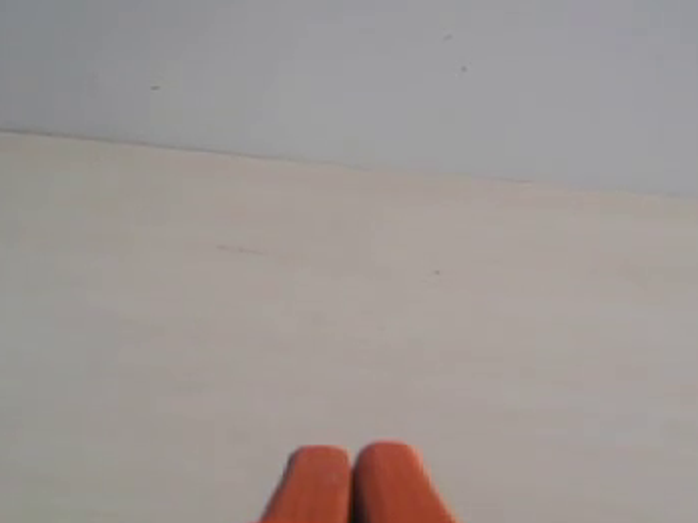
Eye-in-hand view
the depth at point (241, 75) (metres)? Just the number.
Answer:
0.685
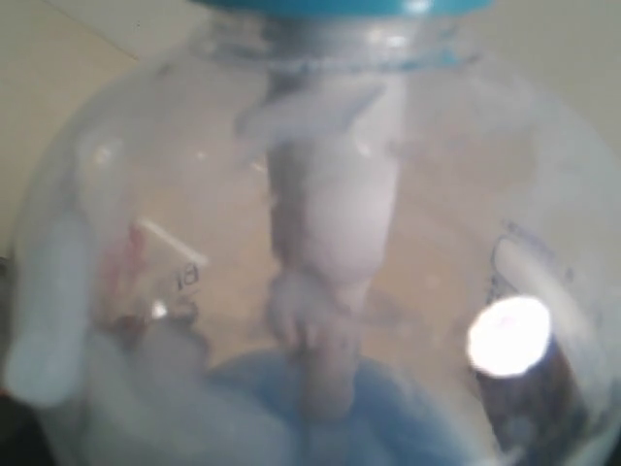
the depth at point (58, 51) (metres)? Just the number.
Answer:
0.493
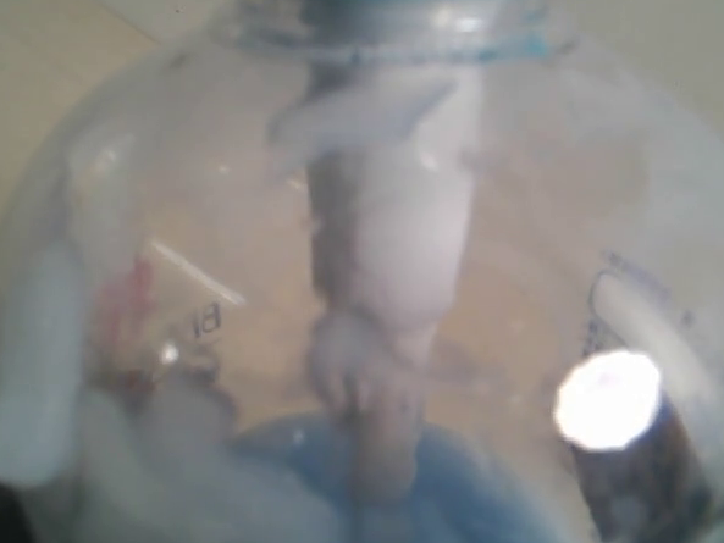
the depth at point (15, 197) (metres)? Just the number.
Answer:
0.322
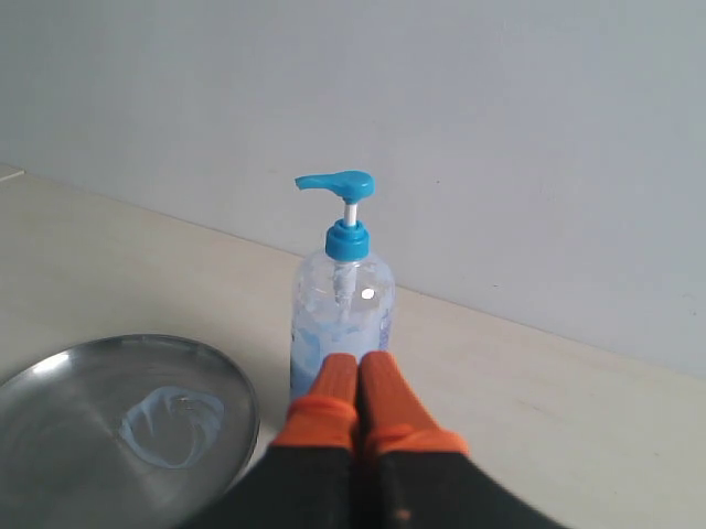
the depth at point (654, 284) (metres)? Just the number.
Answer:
0.609
